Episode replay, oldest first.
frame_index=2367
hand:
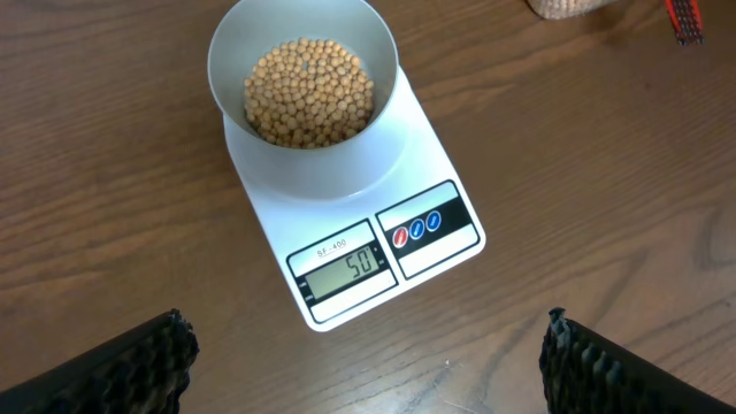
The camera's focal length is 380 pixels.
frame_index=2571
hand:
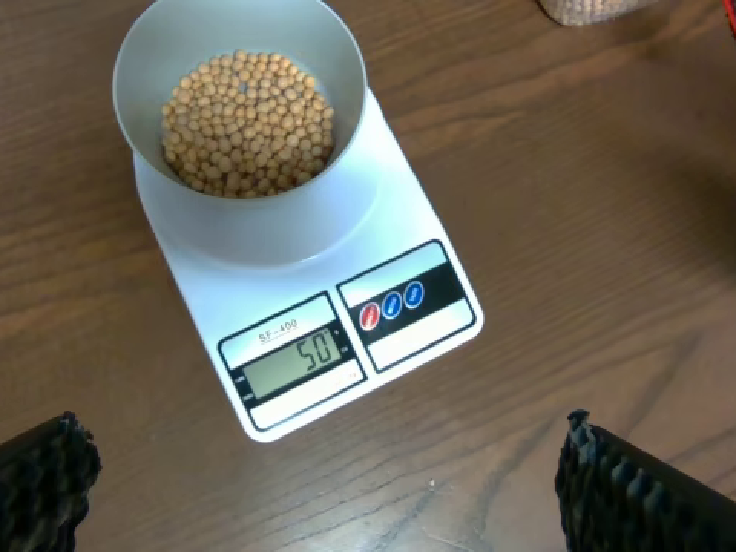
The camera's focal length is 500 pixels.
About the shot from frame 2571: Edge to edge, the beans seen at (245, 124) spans 93 mm.
